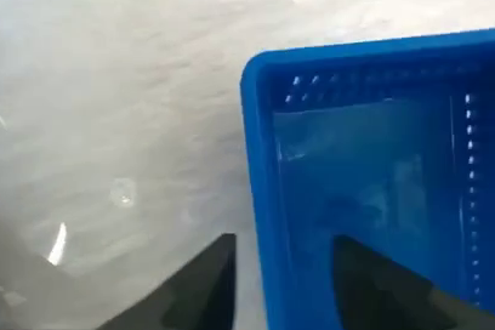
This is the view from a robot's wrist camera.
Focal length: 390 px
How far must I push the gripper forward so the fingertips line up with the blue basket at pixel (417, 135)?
roughly 64 mm
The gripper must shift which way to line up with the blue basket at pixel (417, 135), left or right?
right
